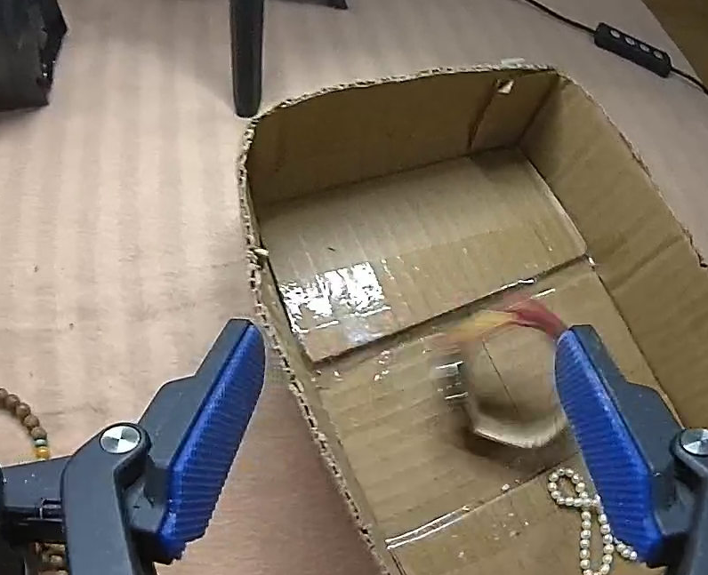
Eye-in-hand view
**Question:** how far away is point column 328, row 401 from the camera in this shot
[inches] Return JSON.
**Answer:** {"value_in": 8.7}

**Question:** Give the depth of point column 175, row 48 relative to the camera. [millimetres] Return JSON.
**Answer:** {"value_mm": 298}

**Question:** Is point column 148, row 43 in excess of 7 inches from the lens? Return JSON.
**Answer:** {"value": true}

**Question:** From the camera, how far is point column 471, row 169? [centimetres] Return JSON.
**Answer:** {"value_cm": 27.9}

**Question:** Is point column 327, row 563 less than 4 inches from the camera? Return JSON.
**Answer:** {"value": false}

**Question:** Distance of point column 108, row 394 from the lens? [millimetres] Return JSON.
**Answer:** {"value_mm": 212}

